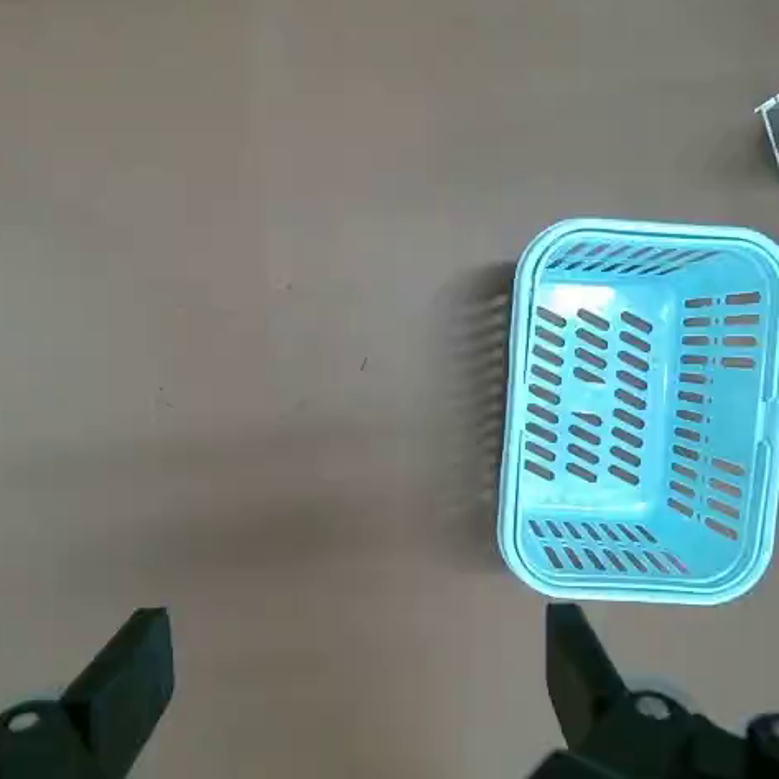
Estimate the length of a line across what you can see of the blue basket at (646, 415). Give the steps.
Physical size ≈ 27.2 cm
Edge pixels: (634, 600), (652, 223)
Size in the image = √((652 − 634)² + (600 − 223)²) = 377 px
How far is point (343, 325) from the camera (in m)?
0.598
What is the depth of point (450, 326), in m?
0.599
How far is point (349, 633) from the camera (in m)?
0.619
